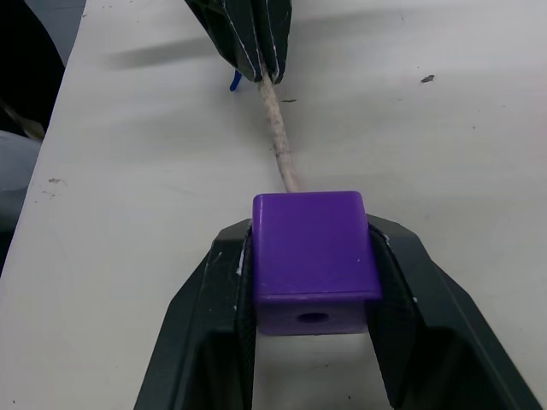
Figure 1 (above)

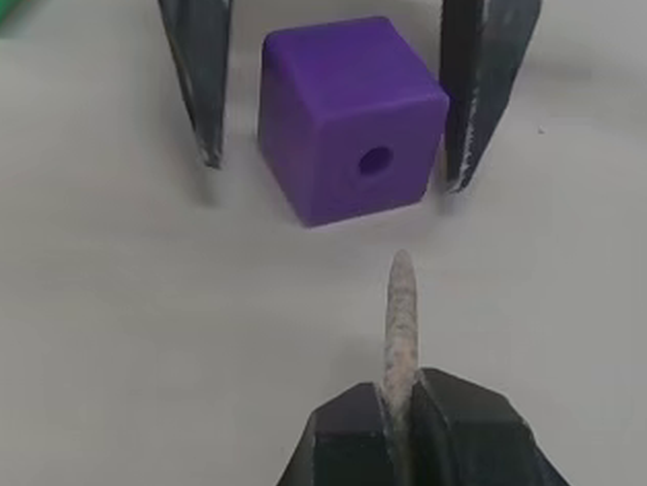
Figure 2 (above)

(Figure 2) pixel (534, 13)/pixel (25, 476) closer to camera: pixel (25, 476)
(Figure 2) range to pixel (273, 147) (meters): 0.18
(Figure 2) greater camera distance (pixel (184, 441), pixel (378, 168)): pixel (378, 168)
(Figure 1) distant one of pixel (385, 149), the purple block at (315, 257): pixel (385, 149)
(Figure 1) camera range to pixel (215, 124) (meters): 0.13
